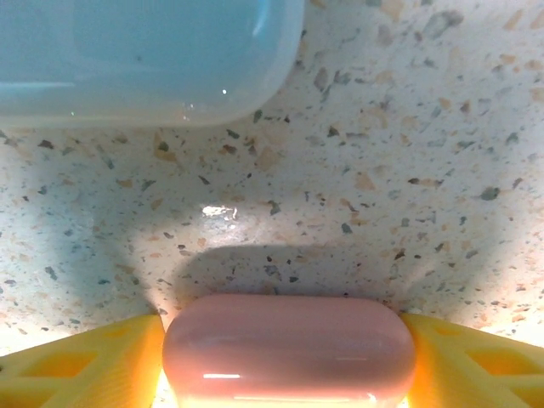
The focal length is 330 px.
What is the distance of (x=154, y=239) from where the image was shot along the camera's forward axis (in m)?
0.076

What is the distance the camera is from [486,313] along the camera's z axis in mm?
89

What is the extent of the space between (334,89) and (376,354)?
55mm

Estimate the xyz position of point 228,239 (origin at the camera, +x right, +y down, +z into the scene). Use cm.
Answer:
(-1.0, 0.7, 7.6)

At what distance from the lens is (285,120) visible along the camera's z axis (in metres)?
0.062

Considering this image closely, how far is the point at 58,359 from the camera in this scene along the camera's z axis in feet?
0.230

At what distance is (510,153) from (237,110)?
5.4 cm

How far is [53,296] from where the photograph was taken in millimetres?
87

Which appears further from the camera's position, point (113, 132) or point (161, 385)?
point (161, 385)

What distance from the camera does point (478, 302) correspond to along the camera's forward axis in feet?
0.284

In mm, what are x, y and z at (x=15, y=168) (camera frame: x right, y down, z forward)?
(-53, -8, 67)

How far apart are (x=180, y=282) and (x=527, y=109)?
0.082 m

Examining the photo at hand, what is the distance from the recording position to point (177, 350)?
0.072 m

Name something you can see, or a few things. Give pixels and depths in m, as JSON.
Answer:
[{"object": "salmon-pink charging case", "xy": [289, 348], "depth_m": 0.071}, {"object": "pale blue-white rounded case", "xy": [144, 59], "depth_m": 0.055}]

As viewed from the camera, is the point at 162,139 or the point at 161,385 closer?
the point at 162,139

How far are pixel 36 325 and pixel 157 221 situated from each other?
5.4 centimetres

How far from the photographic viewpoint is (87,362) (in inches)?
2.71
